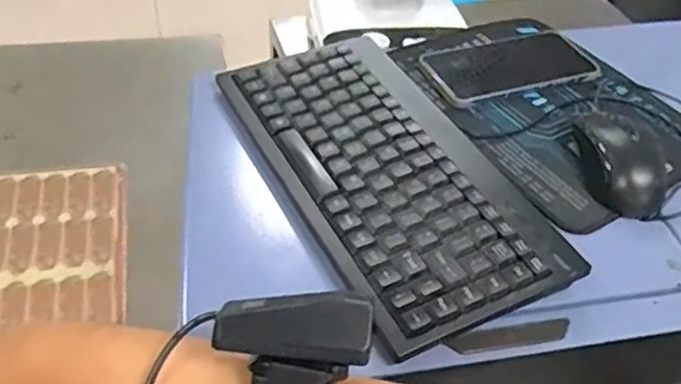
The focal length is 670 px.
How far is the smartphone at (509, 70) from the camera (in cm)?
61.9
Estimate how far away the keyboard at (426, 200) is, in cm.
49.5
